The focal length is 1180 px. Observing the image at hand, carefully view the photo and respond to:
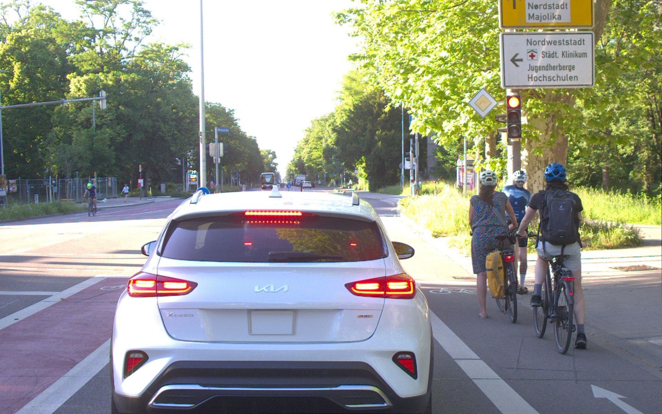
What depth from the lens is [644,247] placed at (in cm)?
2484

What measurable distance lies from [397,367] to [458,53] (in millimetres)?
18151

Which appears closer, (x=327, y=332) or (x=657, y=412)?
(x=327, y=332)

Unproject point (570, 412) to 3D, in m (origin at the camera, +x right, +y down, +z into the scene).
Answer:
(1.69, 1.45, 8.24)

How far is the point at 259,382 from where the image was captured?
6.09 meters

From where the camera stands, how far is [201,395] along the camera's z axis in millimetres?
6039

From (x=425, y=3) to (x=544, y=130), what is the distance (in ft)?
18.5

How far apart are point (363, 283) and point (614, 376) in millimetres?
4292

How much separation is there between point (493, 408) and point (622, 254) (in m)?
15.4

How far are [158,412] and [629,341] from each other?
6.96 m

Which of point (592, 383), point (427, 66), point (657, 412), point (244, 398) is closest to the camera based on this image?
point (244, 398)

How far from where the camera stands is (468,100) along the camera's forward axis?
2647 cm

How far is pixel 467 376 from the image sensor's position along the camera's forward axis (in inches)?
377

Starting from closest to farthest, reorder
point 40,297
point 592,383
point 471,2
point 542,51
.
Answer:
point 592,383 < point 40,297 < point 542,51 < point 471,2

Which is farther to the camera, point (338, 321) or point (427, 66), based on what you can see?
point (427, 66)

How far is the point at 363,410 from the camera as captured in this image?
6126mm

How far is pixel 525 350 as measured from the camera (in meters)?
11.2

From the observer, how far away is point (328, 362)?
604cm

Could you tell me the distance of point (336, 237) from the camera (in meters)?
6.46

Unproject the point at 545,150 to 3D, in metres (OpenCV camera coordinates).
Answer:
(4.72, -1.14, 25.77)

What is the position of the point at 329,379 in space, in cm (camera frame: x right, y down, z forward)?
(0, 91, 610)

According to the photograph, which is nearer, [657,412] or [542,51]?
[657,412]

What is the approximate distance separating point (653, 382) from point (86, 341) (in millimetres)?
5375
